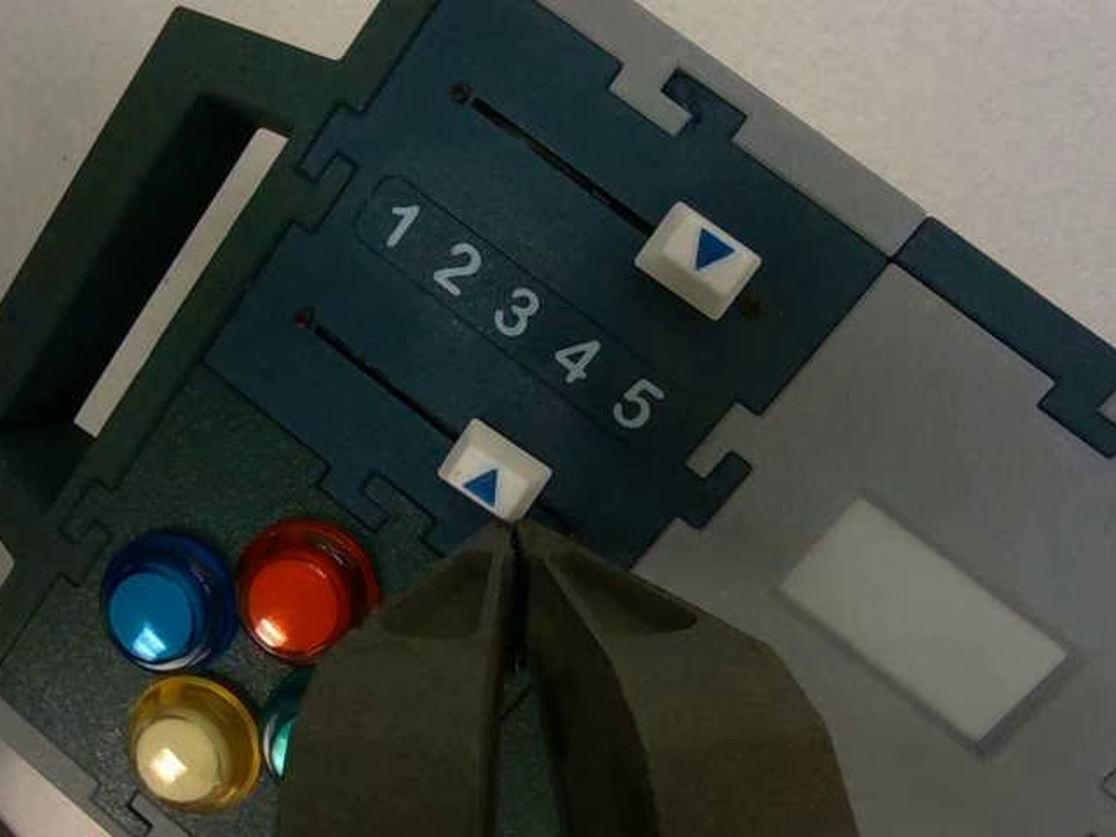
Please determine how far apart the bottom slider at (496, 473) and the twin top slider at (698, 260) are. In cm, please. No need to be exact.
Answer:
Looks like 5 centimeters.
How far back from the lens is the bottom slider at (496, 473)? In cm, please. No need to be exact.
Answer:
Maybe 14 centimeters.
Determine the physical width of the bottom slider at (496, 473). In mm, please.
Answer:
I'd put it at 14 millimeters.
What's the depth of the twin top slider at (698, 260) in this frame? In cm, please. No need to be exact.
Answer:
13 centimeters from the camera.
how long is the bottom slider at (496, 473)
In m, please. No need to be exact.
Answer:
Somewhere around 0.02 meters.
